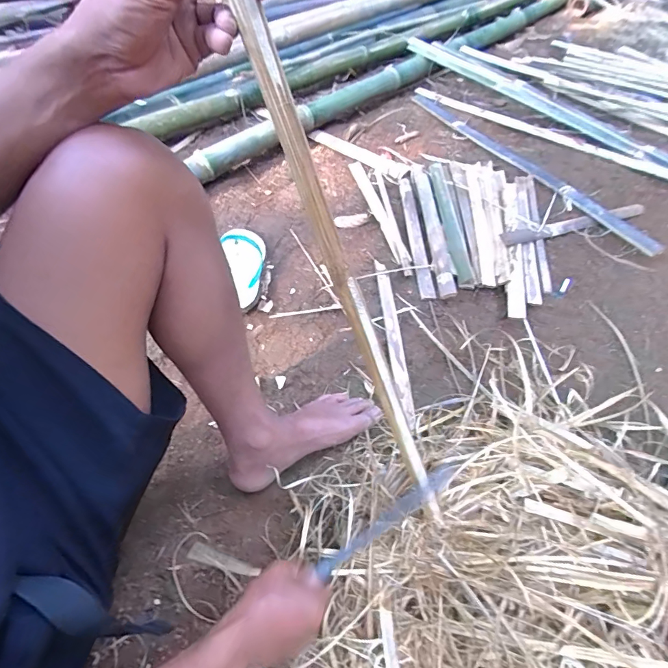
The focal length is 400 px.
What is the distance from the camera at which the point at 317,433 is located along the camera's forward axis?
56.3 centimetres

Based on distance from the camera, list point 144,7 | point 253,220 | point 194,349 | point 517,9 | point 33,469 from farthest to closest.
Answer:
point 517,9
point 253,220
point 194,349
point 33,469
point 144,7

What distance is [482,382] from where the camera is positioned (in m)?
0.69

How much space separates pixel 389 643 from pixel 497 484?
232 mm

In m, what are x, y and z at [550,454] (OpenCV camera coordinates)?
(0.288, 0.159, 0.524)

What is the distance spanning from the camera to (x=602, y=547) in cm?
49.5

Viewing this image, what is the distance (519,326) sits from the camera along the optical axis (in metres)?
0.76

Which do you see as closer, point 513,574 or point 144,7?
point 144,7

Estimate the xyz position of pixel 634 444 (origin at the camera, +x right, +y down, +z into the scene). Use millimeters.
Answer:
(471, 173, 620)

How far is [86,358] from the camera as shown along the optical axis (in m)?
0.32

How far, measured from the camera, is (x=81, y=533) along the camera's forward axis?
1.112 feet

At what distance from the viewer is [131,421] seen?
14.11 inches

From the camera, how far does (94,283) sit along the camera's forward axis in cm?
31.1

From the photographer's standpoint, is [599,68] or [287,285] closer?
[287,285]

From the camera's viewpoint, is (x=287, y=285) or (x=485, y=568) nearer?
(x=485, y=568)

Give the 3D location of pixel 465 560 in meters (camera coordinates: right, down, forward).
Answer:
(0.164, 0.283, 0.495)

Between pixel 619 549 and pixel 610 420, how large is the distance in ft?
0.67

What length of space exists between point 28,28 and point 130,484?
7.929ft

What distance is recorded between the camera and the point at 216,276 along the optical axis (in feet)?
1.25

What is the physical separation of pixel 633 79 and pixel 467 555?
62.36 inches

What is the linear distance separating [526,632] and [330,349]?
474mm

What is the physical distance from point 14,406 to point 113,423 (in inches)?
2.82

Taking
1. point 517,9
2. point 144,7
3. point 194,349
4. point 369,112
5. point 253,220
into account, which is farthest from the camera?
point 517,9
